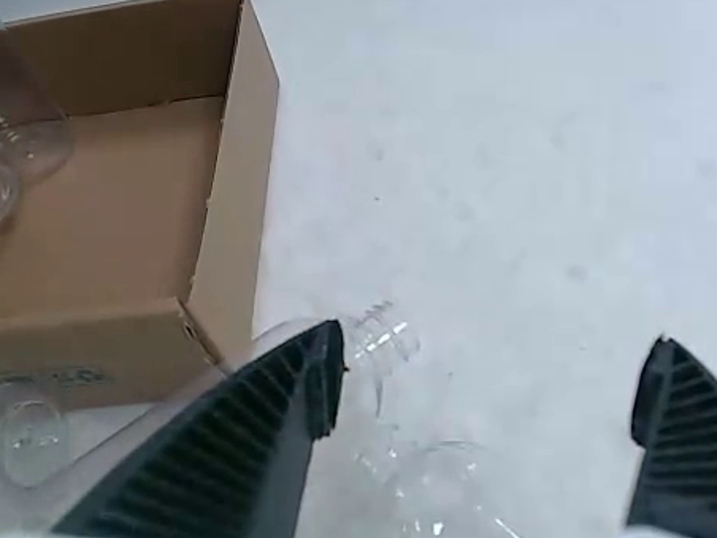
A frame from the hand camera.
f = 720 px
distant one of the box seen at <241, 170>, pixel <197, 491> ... the box seen at <241, 170>
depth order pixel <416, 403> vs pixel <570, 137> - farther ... pixel <570, 137>
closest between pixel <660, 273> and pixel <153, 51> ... pixel <660, 273>
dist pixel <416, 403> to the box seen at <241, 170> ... 4.0 in
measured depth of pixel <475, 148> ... 10.8 in
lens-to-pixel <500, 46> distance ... 11.9 in
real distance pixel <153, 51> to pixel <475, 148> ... 5.5 in
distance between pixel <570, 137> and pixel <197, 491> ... 8.5 in
